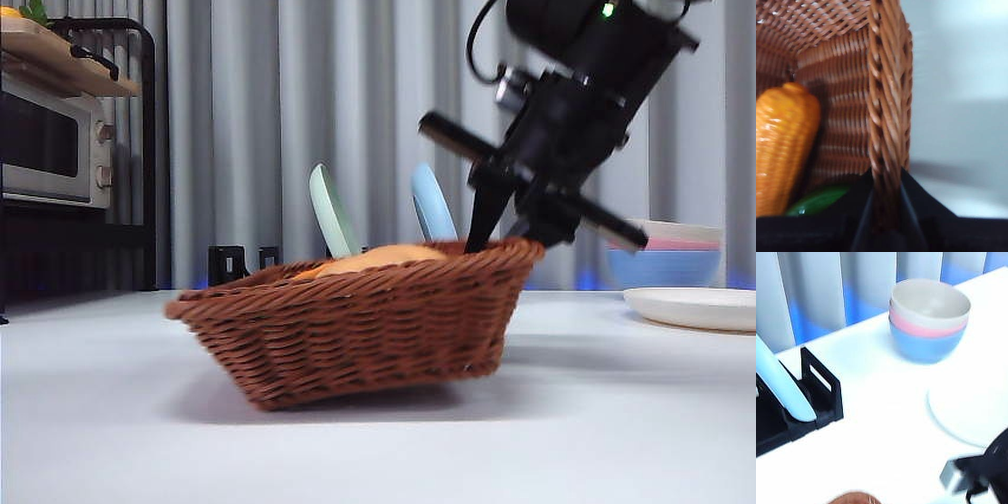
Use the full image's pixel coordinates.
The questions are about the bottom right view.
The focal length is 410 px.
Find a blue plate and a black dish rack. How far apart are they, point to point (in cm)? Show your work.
Blue plate: at (768, 363), depth ≈ 52.2 cm
Black dish rack: at (764, 417), depth ≈ 66.2 cm
Offset in the image plane ≈ 7.8 cm
Depth offset = 66.2 - 52.2 = 14.0 cm
Straight-line distance = √(offset in the image plane² + depth offset²) = √(7.8² + 14.0²) = 16.0 cm
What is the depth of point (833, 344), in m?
0.843
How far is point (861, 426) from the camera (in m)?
0.680
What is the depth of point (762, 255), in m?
0.694
